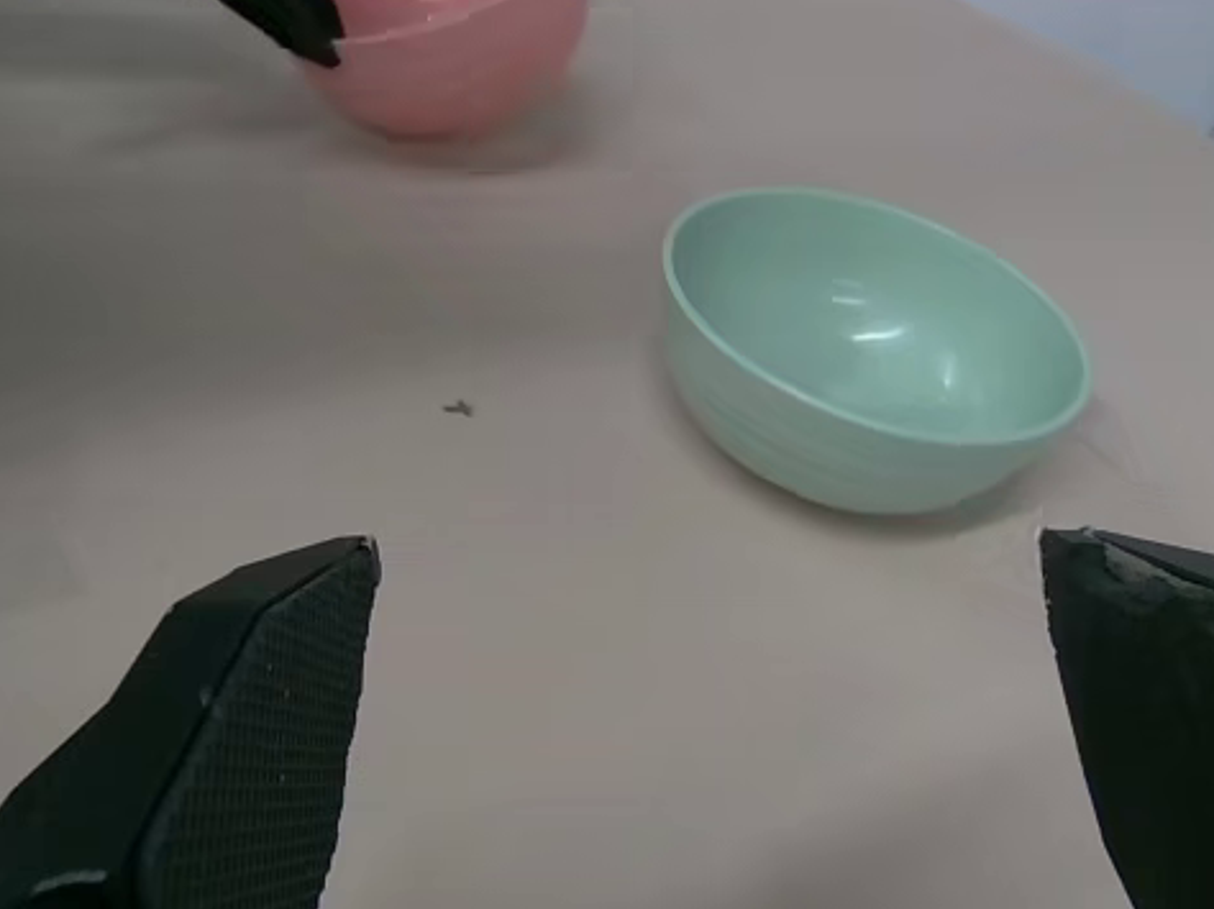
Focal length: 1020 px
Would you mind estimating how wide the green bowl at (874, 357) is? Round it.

11 cm

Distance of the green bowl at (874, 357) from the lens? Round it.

34 cm

